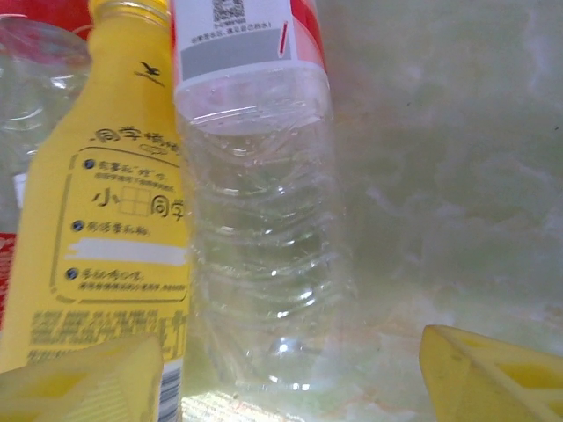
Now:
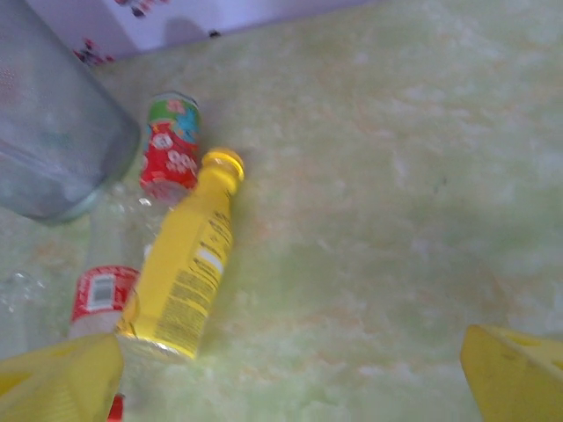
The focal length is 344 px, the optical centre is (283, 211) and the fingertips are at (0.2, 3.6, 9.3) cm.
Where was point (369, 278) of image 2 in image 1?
[461, 272]
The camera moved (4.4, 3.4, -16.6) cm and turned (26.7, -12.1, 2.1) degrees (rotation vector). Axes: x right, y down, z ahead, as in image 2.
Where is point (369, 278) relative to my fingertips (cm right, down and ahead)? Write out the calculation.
Match in image 1: (461, 272)
Lens distortion: small
With the camera's turn undone = (461, 272) rotated by (-26.7, 12.1, -2.1) degrees = (638, 488)
Shift in x = 638 − 369 = 269 px
Pixels from centre = 638 − 283 = 355 px
Depth = (focal length × move right − pixels from centre × move ahead) / shift = (344 × 4.4 − 355 × (-16.6)) / 269 = (1513.6 − (-5893)) / 269 = 7406.6 / 269 = 27.5 cm
Right of the camera = (x − centre x) × depth / focal length = (369 − 283) × 27.5 / 344 = 6.9 cm
Down from the camera = (y − centre y) × depth / focal length = (278 − 211) × 27.5 / 344 = 5.4 cm
Offset = (right, down, depth) − fingertips = (6.9, 5.4, 27.5) − (0.2, 3.6, 9.3) = (6.7, 1.8, 18.2) cm
Would closing now pinch that exact spot? no
